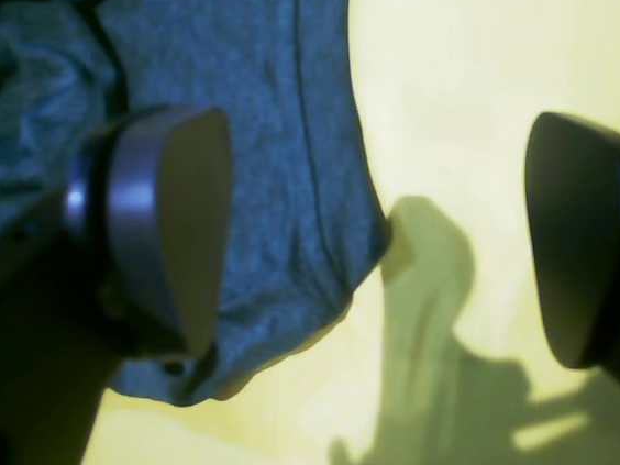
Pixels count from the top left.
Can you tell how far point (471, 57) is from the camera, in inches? Around 7.8 in.
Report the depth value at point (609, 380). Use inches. About 7.4 in.
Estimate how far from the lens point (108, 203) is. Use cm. I'd say 7.7 cm.
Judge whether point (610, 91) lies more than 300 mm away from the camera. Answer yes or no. No.
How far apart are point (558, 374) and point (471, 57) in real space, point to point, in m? That's roughly 0.108 m.
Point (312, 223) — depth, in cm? That's 20.7 cm.
